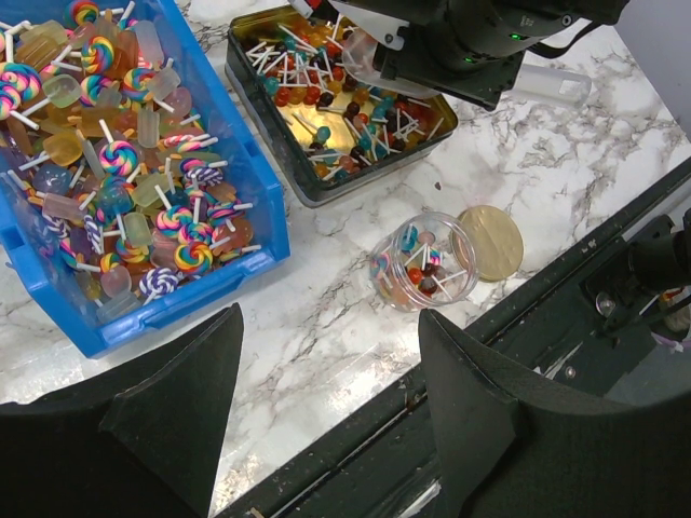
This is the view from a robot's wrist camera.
Would you say the blue bin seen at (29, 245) is less than 0.1 meters from the gripper's fingertips? True or false? Answer: false
What's the distance from my viewpoint to the round gold lid in m? Number only. Answer: 0.454
How much lateral travel brings the tool tip in line with the round gold lid in m? Answer: right: 0.161
